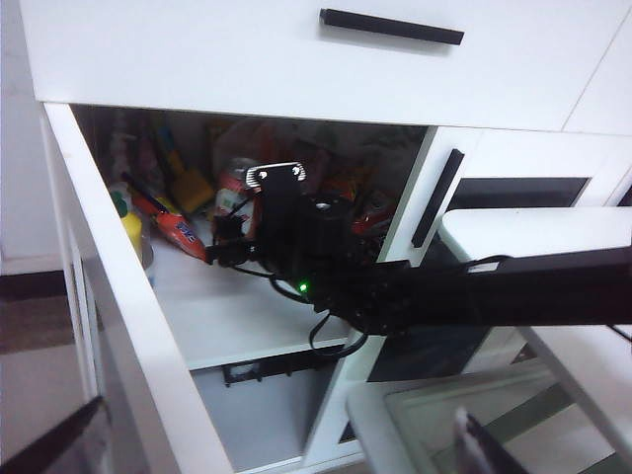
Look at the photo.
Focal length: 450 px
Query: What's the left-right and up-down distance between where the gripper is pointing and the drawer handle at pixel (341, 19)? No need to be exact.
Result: Right by 0.02 m, up by 0.06 m
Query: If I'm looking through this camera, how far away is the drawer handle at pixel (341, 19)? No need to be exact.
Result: Approximately 0.38 m
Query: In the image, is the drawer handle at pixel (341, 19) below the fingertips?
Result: No
